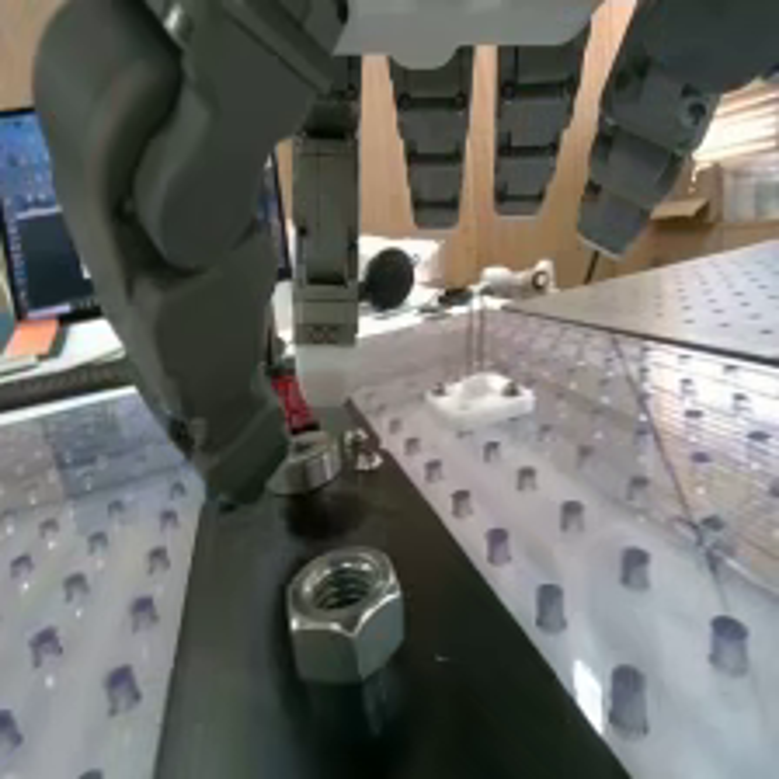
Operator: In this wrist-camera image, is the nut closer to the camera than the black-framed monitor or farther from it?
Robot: closer
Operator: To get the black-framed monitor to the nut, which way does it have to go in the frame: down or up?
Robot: down
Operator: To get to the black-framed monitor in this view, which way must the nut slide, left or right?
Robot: left
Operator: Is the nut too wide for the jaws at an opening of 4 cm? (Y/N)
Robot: N
